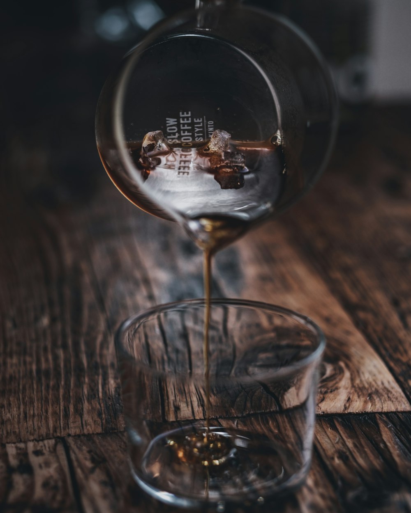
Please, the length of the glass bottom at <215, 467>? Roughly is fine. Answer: ~3 inches
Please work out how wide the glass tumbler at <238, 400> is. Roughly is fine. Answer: ~3 inches
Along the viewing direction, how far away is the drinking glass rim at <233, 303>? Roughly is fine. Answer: ~20 inches
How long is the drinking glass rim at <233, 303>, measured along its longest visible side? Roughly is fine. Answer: ~4 inches
